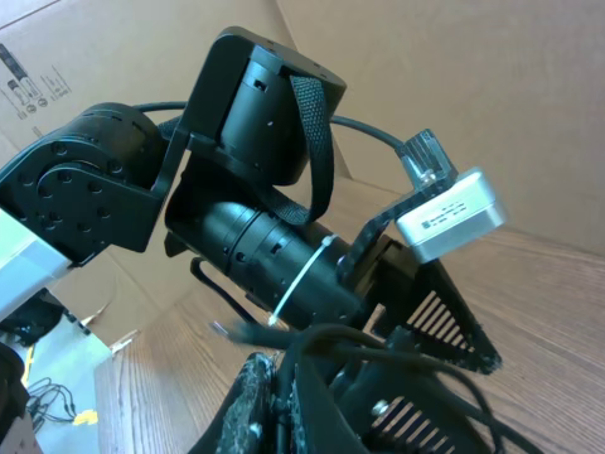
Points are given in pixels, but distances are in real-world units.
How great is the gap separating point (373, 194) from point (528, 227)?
1.281ft

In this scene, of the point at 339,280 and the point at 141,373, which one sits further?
the point at 141,373

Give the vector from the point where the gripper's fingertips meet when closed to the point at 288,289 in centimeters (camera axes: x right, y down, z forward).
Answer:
(-0.5, -0.2, 11.5)

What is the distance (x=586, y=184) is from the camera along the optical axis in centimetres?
55.0

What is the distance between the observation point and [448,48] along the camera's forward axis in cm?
59.9

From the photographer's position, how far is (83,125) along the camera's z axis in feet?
0.680

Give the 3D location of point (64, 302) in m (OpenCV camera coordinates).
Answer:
(-0.537, 0.170, 0.906)

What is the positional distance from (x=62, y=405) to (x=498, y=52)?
9.102ft

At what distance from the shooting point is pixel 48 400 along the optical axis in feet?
8.063

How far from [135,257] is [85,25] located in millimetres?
504

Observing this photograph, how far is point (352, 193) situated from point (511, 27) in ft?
1.966

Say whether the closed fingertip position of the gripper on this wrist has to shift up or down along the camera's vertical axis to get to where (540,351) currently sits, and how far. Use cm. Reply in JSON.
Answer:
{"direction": "down", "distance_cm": 12.5}

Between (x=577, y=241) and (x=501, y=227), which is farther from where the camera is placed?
(x=501, y=227)

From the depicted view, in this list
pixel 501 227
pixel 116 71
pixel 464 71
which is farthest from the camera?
pixel 116 71

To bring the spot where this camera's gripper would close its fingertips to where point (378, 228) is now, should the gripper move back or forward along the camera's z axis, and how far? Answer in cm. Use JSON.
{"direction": "forward", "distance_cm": 10.7}

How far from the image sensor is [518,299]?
604mm

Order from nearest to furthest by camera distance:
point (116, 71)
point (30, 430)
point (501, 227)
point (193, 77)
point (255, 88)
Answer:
1. point (255, 88)
2. point (30, 430)
3. point (501, 227)
4. point (116, 71)
5. point (193, 77)

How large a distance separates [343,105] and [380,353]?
0.850 m

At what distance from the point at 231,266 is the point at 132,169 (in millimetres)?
71

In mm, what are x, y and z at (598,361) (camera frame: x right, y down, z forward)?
(350, 159, 492)

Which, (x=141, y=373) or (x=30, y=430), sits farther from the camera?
(x=141, y=373)

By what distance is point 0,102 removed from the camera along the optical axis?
2.506 feet

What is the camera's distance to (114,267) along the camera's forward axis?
940 millimetres

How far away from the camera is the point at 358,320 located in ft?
0.678

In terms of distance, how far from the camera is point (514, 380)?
1.697ft

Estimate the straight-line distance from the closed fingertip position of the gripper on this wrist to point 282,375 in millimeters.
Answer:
14

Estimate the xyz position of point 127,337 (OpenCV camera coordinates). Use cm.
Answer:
(-43.2, 27.3, 99.8)
